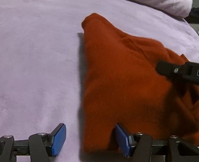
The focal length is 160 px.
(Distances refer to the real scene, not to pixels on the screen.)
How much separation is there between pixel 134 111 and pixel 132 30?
0.316 m

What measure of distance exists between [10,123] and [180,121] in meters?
0.209

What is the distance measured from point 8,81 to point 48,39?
0.406ft

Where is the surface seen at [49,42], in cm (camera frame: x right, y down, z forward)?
(-9.2, -7.1, 27.5)

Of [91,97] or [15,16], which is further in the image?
[15,16]

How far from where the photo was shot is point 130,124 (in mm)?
159

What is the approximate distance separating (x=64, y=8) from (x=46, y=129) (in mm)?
346

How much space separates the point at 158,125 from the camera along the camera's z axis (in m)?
0.171

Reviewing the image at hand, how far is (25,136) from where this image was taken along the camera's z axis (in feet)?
0.508

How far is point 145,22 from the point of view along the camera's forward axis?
0.512 metres

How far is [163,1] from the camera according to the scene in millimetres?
692

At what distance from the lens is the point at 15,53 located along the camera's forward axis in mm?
232

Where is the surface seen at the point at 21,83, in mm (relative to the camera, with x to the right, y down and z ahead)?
(-109, 3, 199)

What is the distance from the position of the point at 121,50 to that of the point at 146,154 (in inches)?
6.14

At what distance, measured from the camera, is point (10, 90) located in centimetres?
18.6

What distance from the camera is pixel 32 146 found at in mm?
79

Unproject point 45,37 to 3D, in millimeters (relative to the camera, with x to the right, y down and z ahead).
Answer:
(-105, -86, 283)

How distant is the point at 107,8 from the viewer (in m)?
0.483

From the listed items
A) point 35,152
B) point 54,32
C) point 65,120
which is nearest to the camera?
point 35,152

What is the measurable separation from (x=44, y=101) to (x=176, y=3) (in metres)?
0.833

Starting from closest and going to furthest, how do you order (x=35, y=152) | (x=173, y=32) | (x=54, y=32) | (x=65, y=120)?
1. (x=35, y=152)
2. (x=65, y=120)
3. (x=54, y=32)
4. (x=173, y=32)

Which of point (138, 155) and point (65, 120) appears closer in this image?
point (138, 155)

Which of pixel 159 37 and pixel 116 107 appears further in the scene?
pixel 159 37
